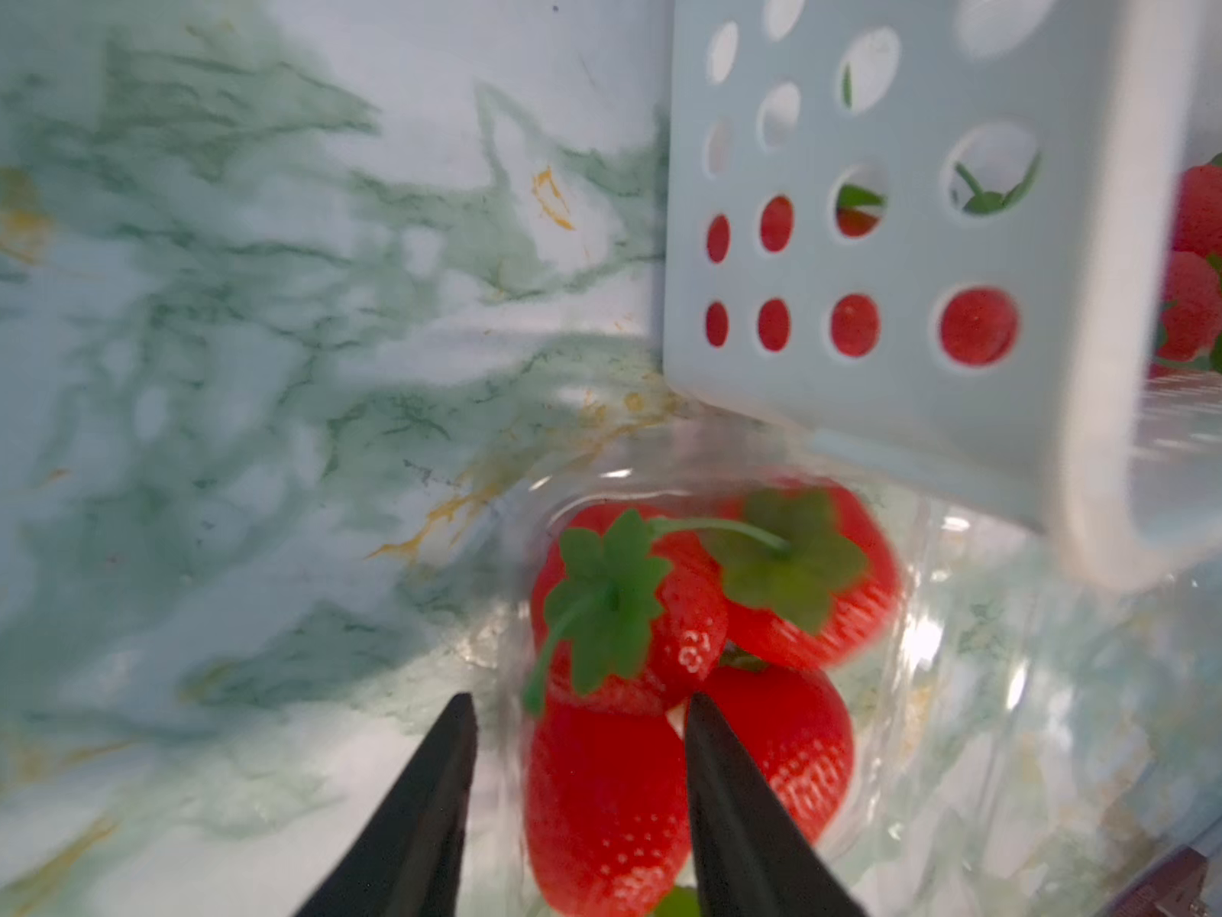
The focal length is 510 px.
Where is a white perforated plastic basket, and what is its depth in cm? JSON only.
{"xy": [1083, 415], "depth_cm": 4.5}
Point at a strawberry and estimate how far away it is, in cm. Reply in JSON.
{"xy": [604, 772], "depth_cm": 10.0}
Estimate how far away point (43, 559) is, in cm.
8.2
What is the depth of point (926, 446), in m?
0.060
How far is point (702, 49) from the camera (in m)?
0.099
